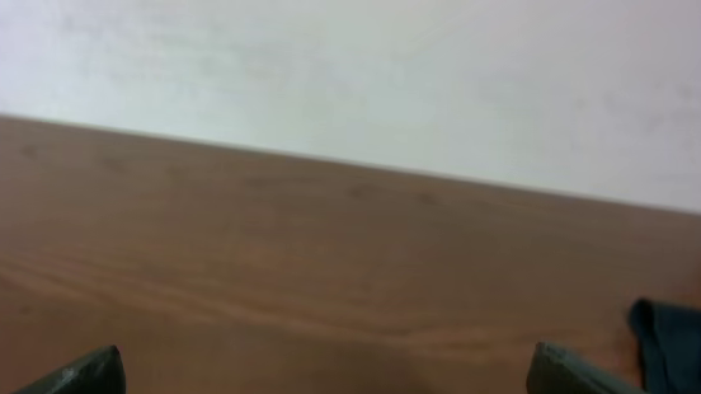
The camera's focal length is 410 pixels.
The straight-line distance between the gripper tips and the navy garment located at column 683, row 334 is 38.5 cm.
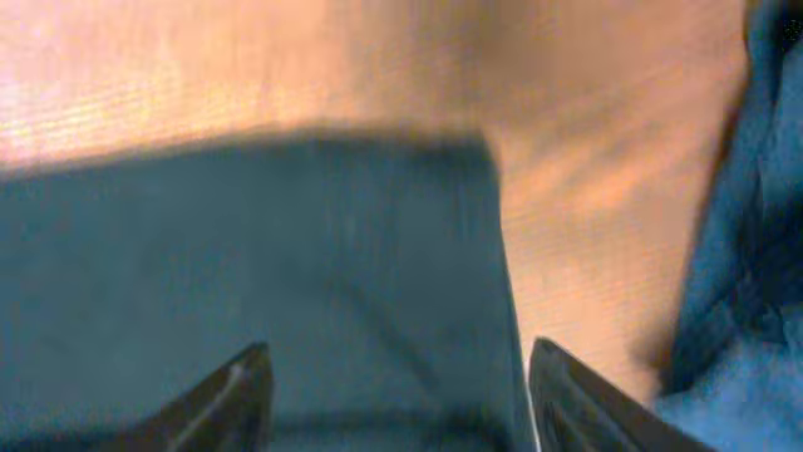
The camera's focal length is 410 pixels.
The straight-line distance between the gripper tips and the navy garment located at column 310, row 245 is 13.7 cm.
